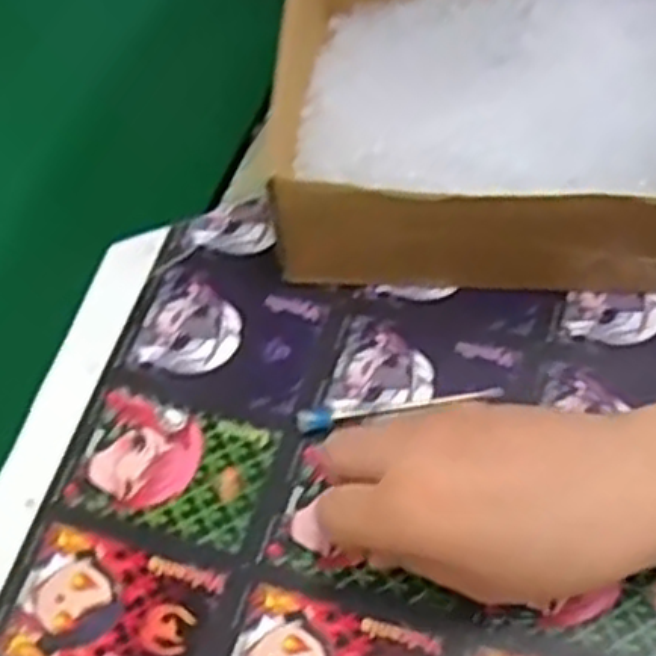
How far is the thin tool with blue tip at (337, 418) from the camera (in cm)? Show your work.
Opposite edges: (295, 426), (501, 392)
True span ≈ 9.1 cm
Span in the image = √((501 - 295)² + (426 - 392)²) = 209 px
Focal length ≈ 980 px
Depth = focal length × true span / span in the image = 980 × 9.1 / 209 = 42.7 cm
